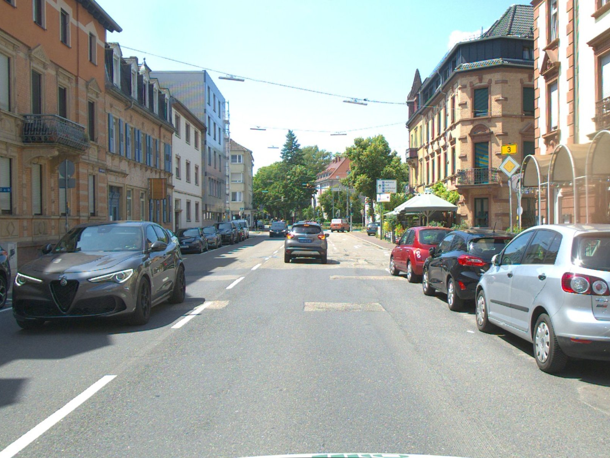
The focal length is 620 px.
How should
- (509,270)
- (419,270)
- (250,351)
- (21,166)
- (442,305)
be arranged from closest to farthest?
(250,351)
(509,270)
(442,305)
(419,270)
(21,166)

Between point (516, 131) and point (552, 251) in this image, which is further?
point (516, 131)

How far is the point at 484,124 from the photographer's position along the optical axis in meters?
39.3

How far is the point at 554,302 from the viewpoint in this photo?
6.46m

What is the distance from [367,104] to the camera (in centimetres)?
3284

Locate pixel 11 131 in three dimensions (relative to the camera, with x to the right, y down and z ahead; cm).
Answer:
(-988, -314, 2110)

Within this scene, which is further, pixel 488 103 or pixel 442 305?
pixel 488 103

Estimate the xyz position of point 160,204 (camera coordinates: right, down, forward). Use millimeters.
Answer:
(-9634, -1565, 41566)

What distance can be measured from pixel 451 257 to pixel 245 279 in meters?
7.45

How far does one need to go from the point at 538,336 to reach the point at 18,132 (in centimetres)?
1981

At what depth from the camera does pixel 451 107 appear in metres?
43.2

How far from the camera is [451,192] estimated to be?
43.2 metres

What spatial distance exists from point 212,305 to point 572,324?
711 cm

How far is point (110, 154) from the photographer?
31.1 meters

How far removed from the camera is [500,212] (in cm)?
3889

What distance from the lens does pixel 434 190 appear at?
47176 millimetres

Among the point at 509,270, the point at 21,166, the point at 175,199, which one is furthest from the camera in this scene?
the point at 175,199

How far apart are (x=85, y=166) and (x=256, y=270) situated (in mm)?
11384

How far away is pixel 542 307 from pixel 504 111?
1351 inches

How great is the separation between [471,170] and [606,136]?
83.1ft

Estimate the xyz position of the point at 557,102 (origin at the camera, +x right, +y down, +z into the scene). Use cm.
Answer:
(998, -476, 2393)

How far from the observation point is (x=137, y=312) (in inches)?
399

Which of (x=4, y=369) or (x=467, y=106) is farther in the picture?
(x=467, y=106)
